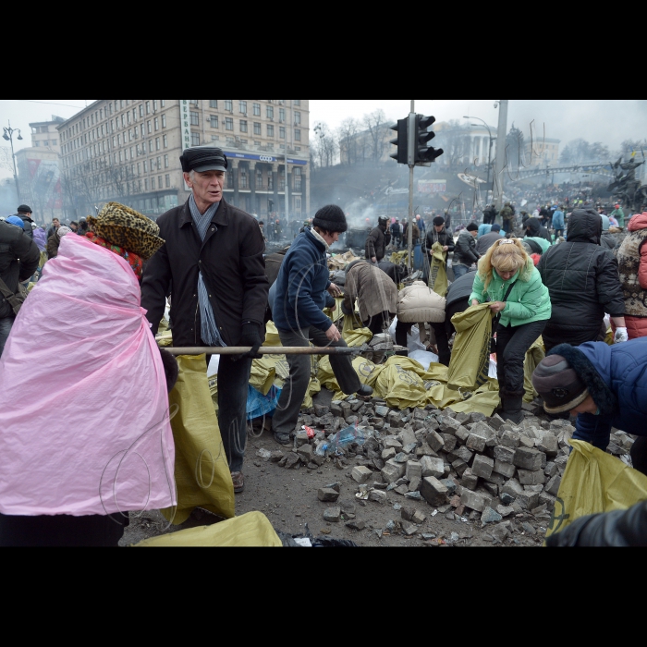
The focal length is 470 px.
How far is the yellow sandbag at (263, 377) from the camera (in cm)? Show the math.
Opposite edges: (266, 354), (261, 393)
True span ≈ 35.0 cm
Span in the image = √((266 − 261)² + (393 − 354)²) = 39 px
Depth = focal length × true span / span in the image = 470 × 35.0 / 39 = 421.8 cm
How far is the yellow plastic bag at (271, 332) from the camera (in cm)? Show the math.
Opposite edges: (271, 321), (271, 346)
True span ≈ 27.0 cm
Span in the image = 346 − 321 = 25 px
Depth = focal length × true span / span in the image = 470 × 27.0 / 25 = 507.6 cm
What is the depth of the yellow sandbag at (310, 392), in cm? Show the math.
Opposite edges: (317, 377), (307, 408)
True span ≈ 32.3 cm
Span in the image = √((317 − 307)² + (408 − 377)²) = 33 px
Depth = focal length × true span / span in the image = 470 × 32.3 / 33 = 460.0 cm
